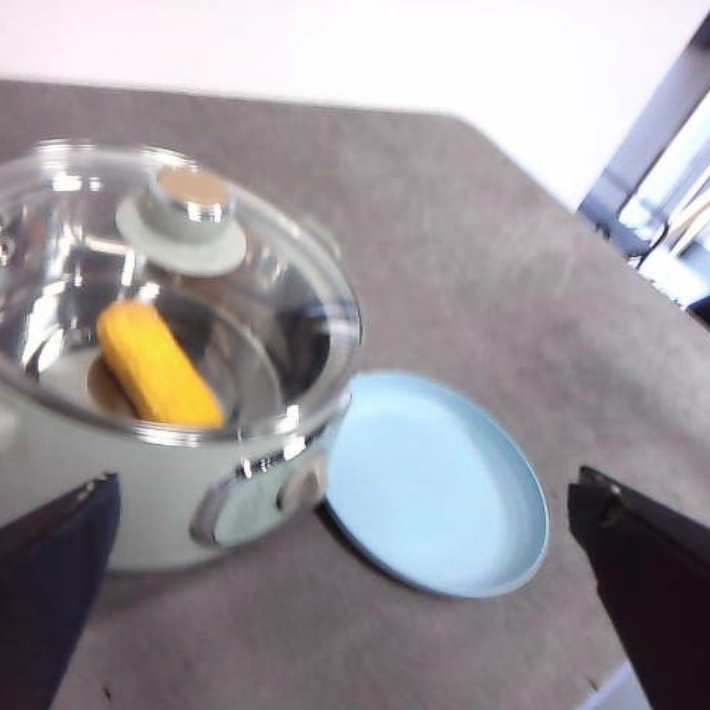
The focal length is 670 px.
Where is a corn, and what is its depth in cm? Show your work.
Position in the image: (161, 366)
Edge pixels: (125, 393), (185, 352)
Size in the image = sqrt((185 - 125)**2 + (393 - 352)**2) = 73 px
Real size ~ 4.3 cm
Distance from the camera = focal length * real size / size in the image = 670 * 4.3 / 73 = 39.5 cm
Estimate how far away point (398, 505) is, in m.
0.505
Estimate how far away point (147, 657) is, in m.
0.071
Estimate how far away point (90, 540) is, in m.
0.099
